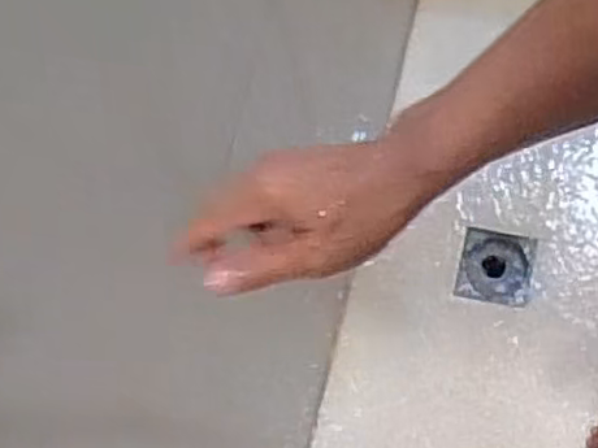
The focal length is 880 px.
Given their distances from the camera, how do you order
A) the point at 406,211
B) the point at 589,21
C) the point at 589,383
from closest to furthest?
the point at 589,21 < the point at 406,211 < the point at 589,383

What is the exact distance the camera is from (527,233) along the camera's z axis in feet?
4.595

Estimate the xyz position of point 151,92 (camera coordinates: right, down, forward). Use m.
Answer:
(-0.260, -0.241, 1.759)

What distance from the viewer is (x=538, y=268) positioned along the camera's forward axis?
138.9 cm

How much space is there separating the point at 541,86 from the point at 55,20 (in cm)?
130.7

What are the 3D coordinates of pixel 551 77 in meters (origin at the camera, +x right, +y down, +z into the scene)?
(0.138, -0.081, 0.470)

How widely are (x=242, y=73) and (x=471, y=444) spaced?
32.99 inches

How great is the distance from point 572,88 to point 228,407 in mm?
1001

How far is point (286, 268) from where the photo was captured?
51.1 cm

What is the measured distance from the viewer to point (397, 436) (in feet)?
4.432

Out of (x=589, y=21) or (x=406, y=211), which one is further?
(x=406, y=211)

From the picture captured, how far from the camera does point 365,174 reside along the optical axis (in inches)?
19.65

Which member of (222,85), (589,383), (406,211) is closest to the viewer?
(406,211)

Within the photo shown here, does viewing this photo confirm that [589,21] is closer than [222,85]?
Yes

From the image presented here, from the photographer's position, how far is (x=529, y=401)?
1.323 meters

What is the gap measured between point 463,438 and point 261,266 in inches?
35.97

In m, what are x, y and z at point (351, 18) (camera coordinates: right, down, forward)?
(0.105, -0.383, 1.693)

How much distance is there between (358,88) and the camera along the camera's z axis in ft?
5.964

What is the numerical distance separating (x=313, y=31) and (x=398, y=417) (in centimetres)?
75.9

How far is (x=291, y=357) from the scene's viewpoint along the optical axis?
4.584 feet

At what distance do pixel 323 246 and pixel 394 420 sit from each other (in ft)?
2.981

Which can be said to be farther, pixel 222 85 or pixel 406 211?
pixel 222 85

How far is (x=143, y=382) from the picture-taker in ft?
4.509
